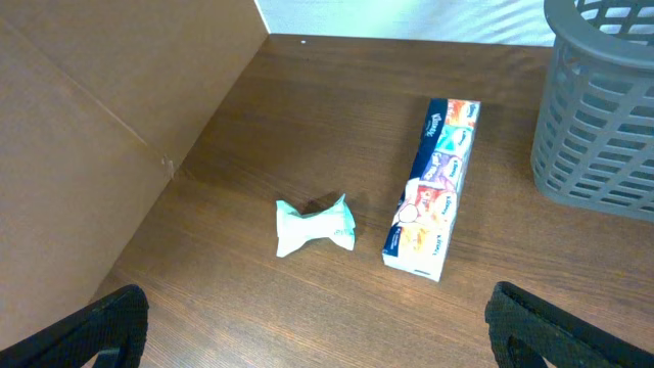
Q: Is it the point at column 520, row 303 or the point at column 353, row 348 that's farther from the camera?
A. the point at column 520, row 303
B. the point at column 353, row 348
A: B
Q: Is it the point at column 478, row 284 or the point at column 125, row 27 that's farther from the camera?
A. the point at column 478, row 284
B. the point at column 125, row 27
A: B
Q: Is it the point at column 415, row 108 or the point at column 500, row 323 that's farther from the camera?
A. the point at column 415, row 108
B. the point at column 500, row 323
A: A
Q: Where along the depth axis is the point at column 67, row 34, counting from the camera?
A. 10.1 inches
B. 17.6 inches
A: B
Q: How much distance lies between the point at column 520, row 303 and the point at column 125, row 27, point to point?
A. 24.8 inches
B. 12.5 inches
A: A
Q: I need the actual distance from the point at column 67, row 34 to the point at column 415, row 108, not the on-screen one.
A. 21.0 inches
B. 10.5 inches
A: A
